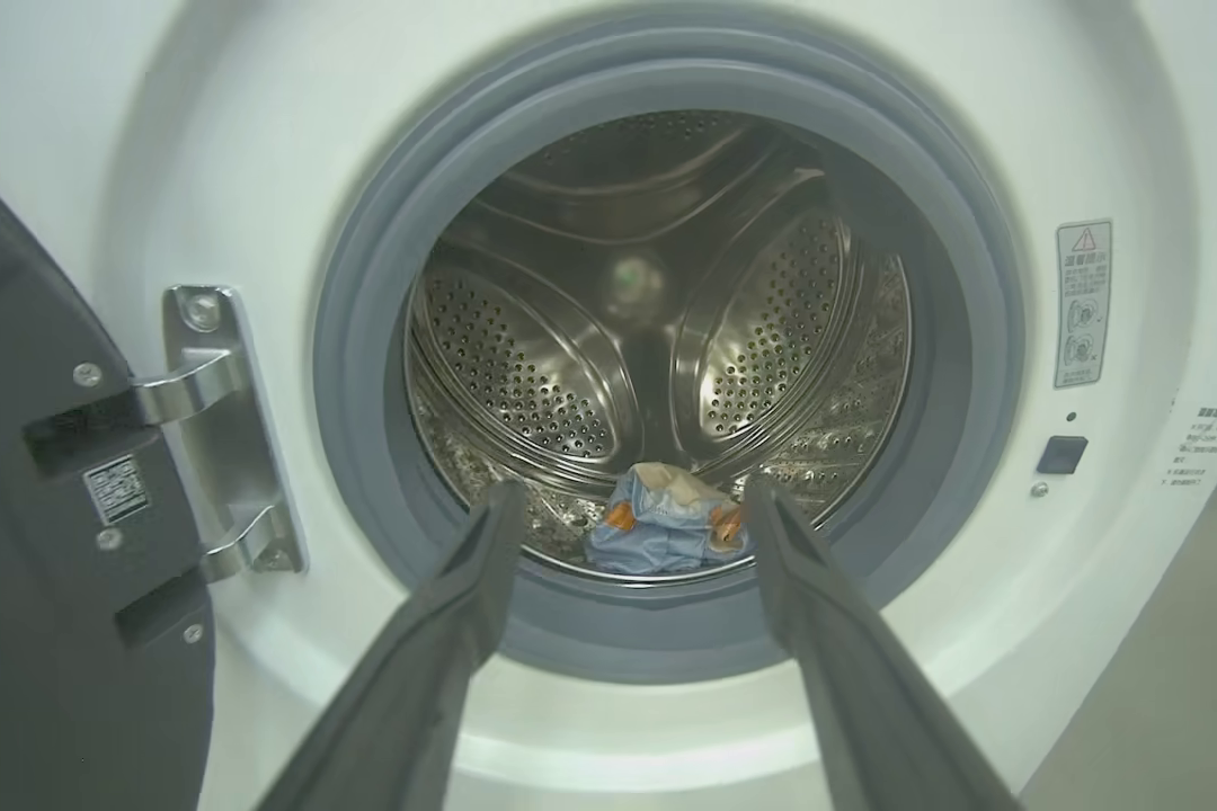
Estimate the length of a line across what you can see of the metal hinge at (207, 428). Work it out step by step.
Actual size ≈ 11.9 cm
Edge pixels: (172, 287), (244, 570)
Size in the image = √((244 − 172)² + (570 − 287)²) = 292 px
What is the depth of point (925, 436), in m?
0.31
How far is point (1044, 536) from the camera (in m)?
0.32
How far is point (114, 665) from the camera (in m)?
0.18
